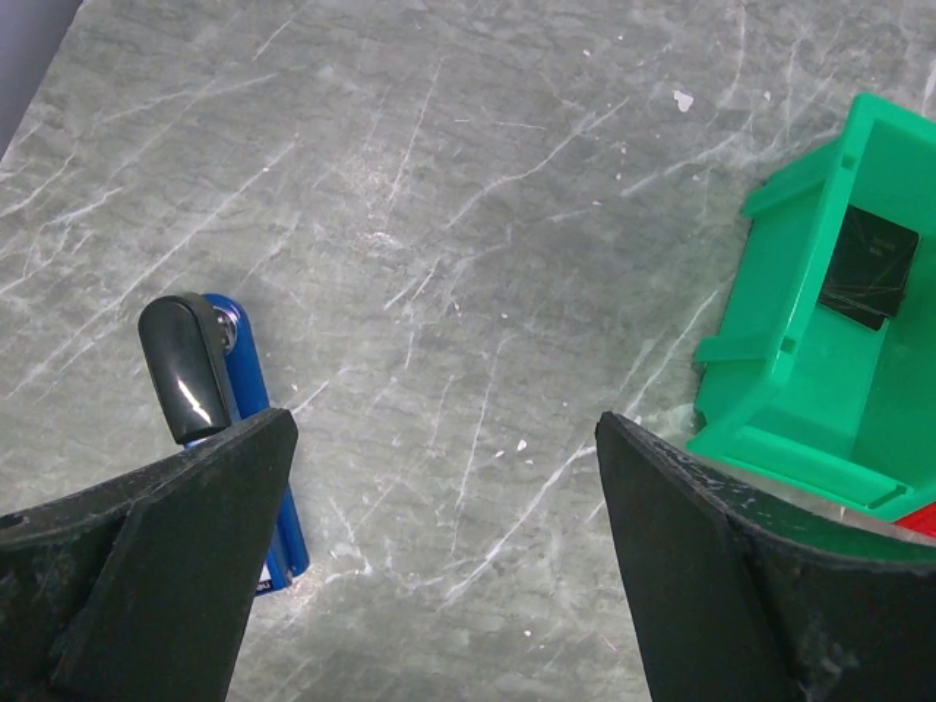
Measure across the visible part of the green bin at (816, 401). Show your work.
Physical size ≈ 17.4 cm
Opposite edges: (812, 152), (812, 492)
Size in pixels = 492 - 152 = 340 px
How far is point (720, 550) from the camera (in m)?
0.078
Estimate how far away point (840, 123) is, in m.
0.345
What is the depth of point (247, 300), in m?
0.305
